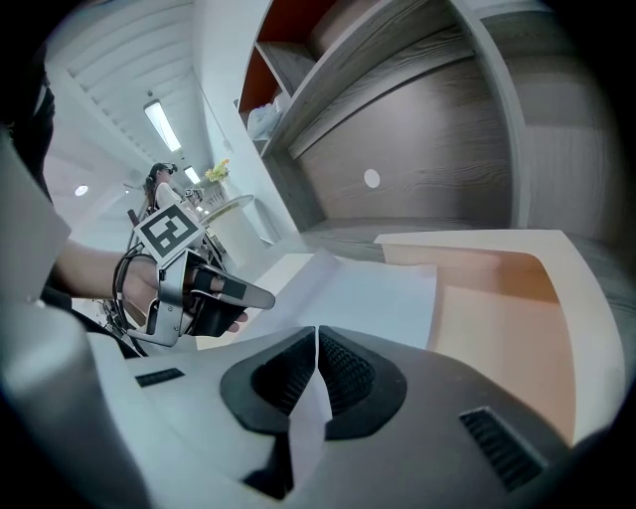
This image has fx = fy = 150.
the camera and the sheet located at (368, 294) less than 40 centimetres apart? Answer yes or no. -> Yes.
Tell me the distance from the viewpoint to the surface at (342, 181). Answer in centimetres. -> 44.0 centimetres.
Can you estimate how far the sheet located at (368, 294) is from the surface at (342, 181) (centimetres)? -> ~37.3 centimetres
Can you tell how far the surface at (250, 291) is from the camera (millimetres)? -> Somewhere near 178 millimetres.
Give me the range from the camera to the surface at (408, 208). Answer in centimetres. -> The camera is 32.0 centimetres from the surface at (408, 208).
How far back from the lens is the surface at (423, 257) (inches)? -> I'd say 7.0 inches.
